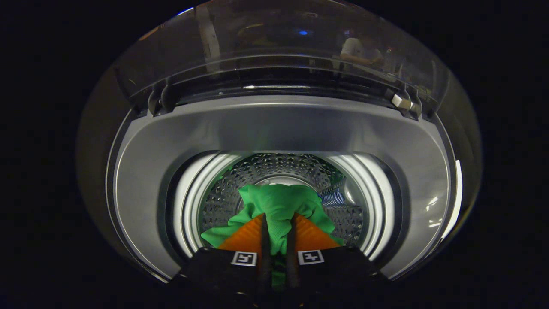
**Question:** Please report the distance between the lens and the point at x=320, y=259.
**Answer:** Estimated at 5.2 centimeters.

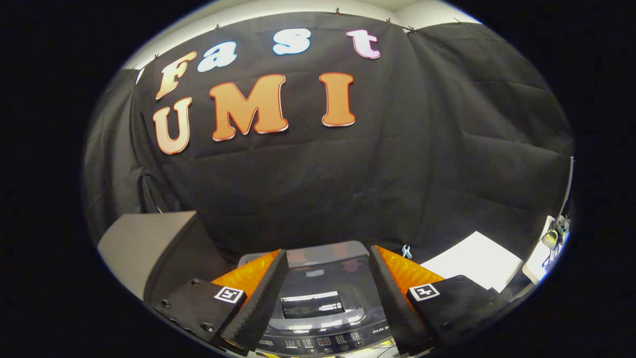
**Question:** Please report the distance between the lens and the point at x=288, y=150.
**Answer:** Estimated at 79.6 centimeters.

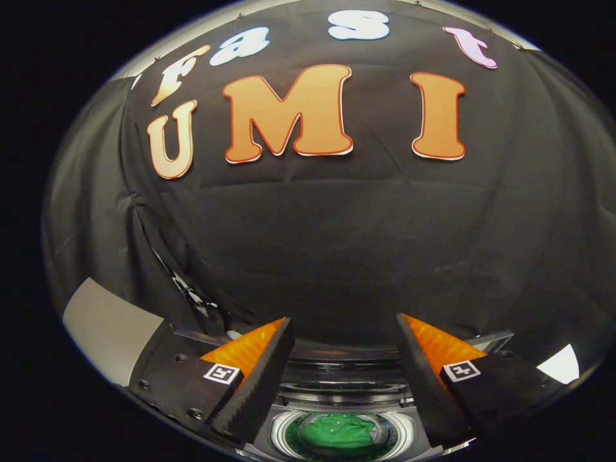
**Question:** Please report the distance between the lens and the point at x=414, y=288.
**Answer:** Estimated at 66.9 centimeters.

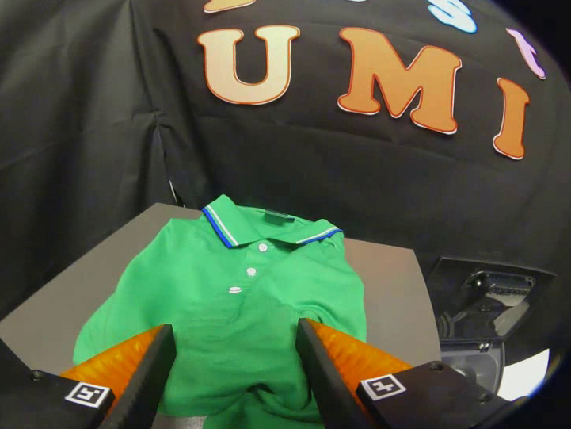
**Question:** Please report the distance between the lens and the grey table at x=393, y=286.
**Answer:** Estimated at 26.8 centimeters.

